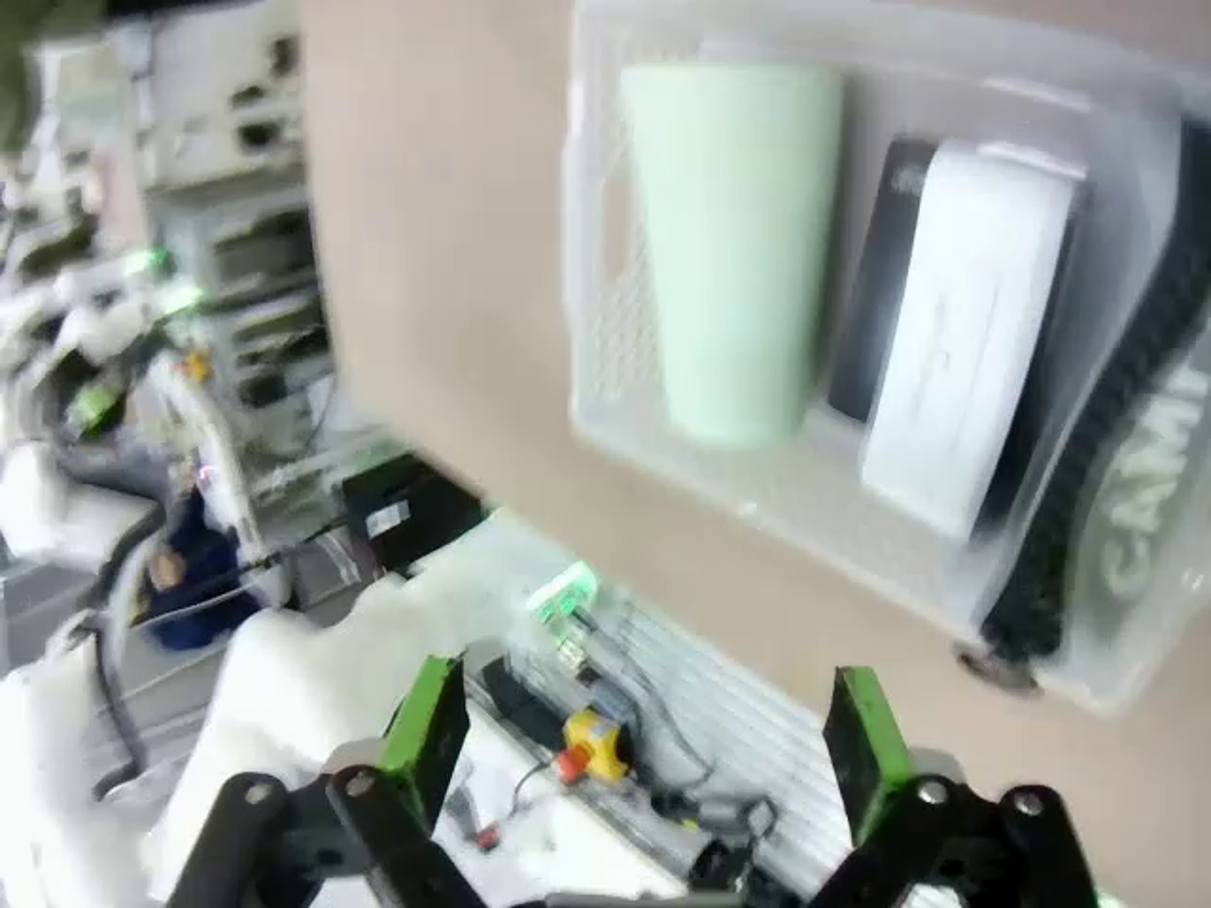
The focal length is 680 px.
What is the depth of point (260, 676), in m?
0.594
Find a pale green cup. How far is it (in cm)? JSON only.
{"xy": [733, 142], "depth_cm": 22.5}
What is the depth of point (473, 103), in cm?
40.9
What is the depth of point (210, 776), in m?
0.547
